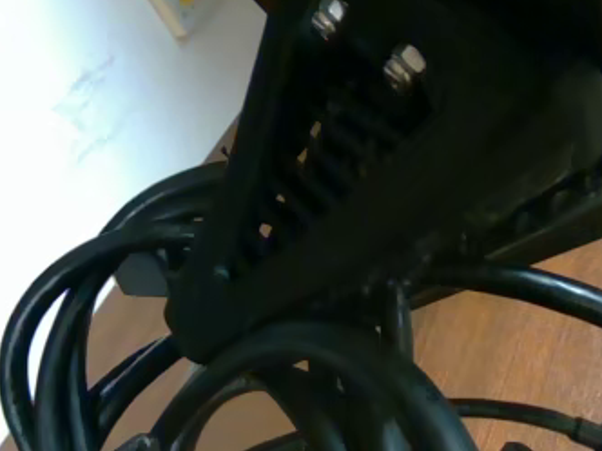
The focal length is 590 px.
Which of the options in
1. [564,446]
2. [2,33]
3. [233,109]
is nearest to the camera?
[564,446]

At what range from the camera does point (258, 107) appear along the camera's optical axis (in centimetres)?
11.0

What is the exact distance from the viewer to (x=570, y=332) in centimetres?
42.0

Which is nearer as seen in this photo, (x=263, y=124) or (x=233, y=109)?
(x=263, y=124)

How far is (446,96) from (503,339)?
15.59 inches

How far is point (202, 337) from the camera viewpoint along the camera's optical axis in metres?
0.113

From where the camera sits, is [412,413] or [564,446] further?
[564,446]

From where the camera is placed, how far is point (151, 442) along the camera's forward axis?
0.089 m

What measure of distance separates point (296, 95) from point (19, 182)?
0.611 m

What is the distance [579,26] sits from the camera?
72 mm

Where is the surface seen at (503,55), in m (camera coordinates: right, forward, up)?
(0.027, 0.079, 0.023)

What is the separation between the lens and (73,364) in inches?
4.98

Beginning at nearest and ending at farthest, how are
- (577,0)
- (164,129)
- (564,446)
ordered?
1. (577,0)
2. (564,446)
3. (164,129)

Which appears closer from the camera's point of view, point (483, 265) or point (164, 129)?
point (483, 265)

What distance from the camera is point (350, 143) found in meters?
0.101

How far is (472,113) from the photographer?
0.266 feet

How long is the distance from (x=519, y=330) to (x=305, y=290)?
1.271 ft

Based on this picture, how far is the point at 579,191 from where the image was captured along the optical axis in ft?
0.321

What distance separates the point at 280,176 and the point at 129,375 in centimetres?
5.8

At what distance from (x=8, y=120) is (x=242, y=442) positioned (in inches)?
16.12

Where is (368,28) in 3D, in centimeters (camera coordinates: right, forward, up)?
(1.1, 9.7, 3.2)

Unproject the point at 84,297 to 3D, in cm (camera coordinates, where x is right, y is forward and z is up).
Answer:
(-4.7, 13.1, -1.6)

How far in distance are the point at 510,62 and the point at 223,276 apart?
6.2 centimetres
